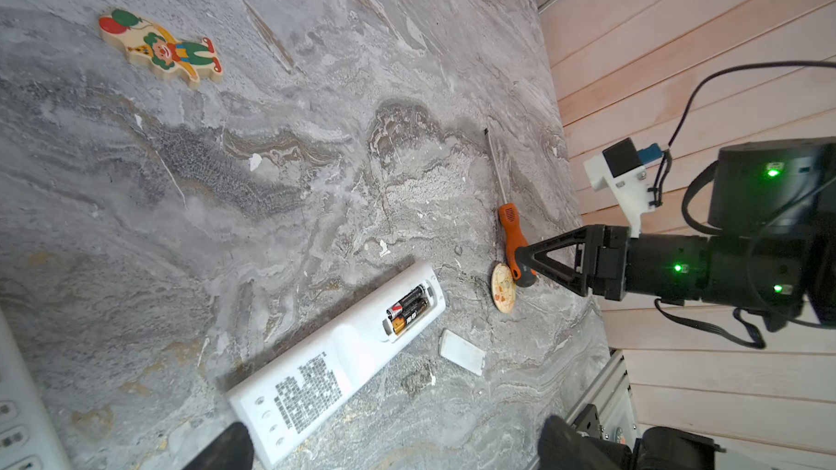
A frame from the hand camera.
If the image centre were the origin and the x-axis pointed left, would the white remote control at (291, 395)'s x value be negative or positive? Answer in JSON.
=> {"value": "positive"}
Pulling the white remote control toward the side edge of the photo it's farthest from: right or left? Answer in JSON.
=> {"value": "right"}
